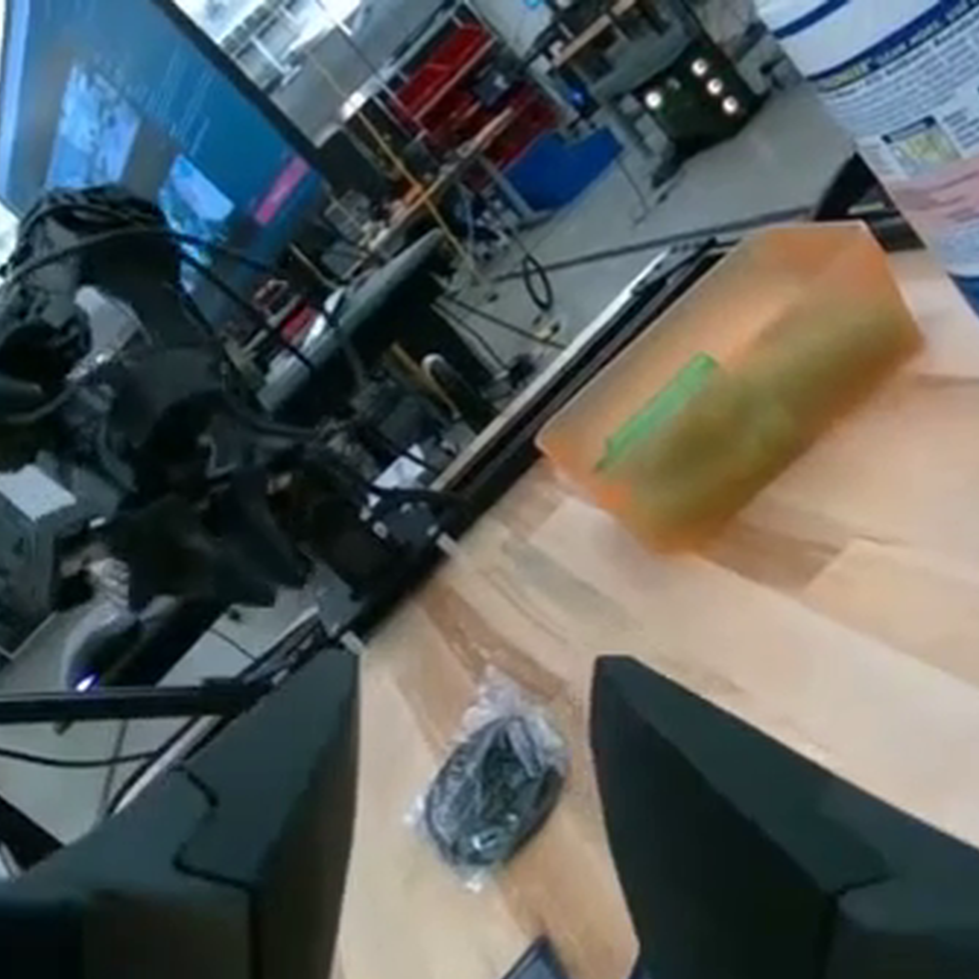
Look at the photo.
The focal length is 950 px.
Query: Tell me if the orange bin at 784,334 would slide into a 20 in opening without touching the sides.
Result: yes
